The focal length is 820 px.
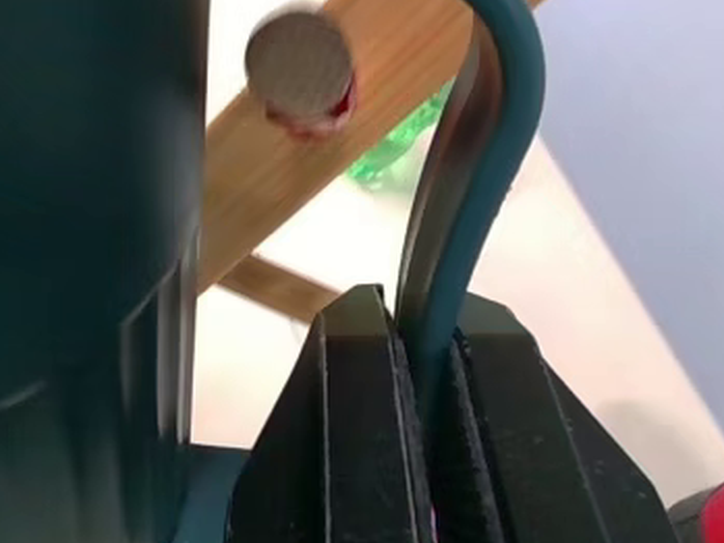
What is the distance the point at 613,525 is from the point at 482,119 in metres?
0.033

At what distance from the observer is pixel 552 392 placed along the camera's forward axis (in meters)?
0.074

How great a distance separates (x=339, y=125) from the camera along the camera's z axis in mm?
126

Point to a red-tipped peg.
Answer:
(299, 69)

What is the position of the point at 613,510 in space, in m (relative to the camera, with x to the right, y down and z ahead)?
(0.019, 0.018, 0.064)

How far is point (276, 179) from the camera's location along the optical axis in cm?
13.4

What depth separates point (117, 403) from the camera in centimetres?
7.9

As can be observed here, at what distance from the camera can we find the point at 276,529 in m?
0.062

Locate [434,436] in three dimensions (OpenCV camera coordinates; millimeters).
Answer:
(7, 16, 79)

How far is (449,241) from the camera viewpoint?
0.074m

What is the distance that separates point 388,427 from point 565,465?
0.047 feet

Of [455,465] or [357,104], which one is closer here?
[455,465]

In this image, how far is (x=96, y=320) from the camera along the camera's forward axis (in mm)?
71

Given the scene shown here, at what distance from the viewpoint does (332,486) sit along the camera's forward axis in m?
0.063

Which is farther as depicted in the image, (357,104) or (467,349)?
(357,104)

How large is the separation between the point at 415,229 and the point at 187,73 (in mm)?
27
